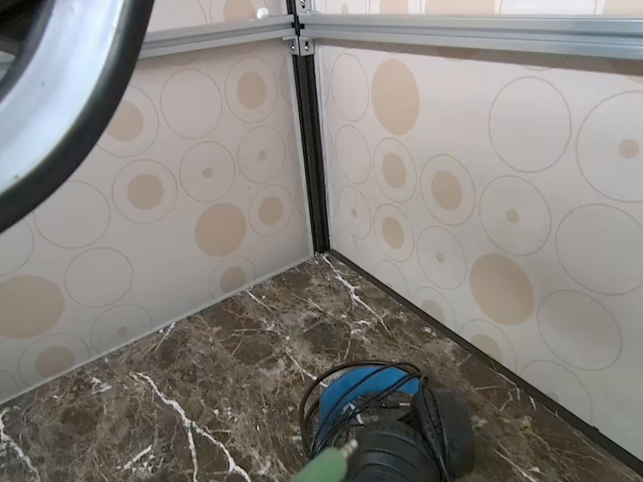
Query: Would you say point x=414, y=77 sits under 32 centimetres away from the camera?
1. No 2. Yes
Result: 1. No
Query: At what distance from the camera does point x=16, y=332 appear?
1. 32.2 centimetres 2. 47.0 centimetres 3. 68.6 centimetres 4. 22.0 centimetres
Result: 3. 68.6 centimetres
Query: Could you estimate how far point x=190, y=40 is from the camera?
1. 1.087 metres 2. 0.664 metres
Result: 2. 0.664 metres
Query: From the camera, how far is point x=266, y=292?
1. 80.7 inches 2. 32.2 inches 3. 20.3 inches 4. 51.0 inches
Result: 2. 32.2 inches
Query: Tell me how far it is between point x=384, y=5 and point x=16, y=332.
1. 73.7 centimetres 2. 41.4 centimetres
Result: 1. 73.7 centimetres
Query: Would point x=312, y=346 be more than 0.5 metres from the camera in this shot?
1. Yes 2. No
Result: 1. Yes
